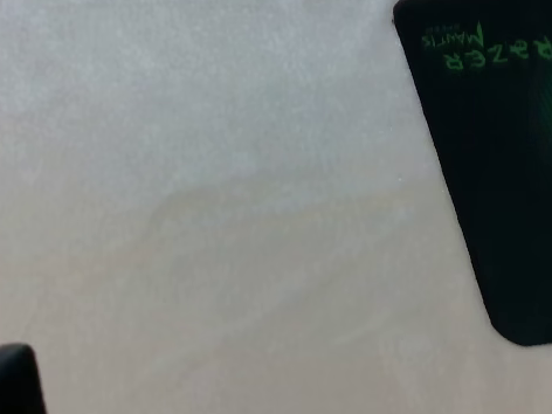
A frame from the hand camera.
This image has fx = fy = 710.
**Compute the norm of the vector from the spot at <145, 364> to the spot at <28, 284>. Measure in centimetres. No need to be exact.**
8 centimetres

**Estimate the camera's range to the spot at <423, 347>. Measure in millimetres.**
354 millimetres

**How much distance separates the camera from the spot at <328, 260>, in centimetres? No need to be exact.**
38 centimetres

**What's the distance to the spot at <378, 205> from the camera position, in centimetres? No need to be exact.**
40 centimetres

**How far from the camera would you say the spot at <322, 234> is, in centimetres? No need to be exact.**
39 centimetres

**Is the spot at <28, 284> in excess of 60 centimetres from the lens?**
No

